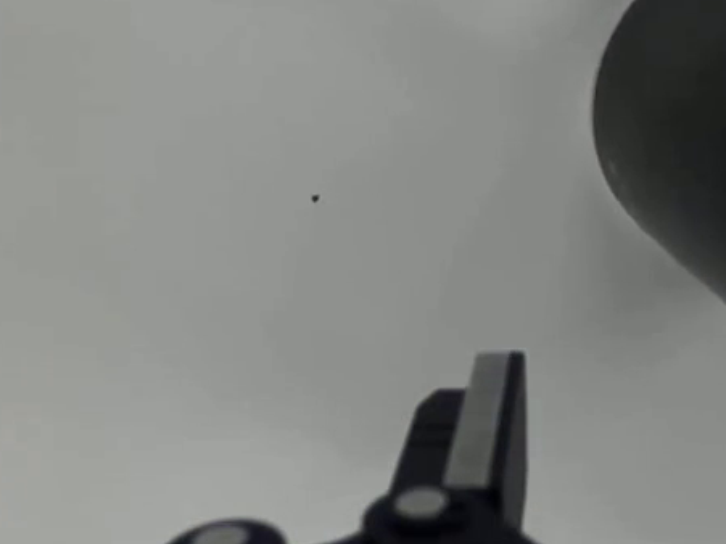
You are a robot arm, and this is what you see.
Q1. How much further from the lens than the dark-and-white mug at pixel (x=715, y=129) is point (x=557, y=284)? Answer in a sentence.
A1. Point (x=557, y=284) is farther by 9.4 cm.

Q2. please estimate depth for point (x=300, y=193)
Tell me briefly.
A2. Estimated at 27.8 cm.

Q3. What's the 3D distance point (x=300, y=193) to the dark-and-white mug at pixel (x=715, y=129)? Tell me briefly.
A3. Around 11.1 cm.

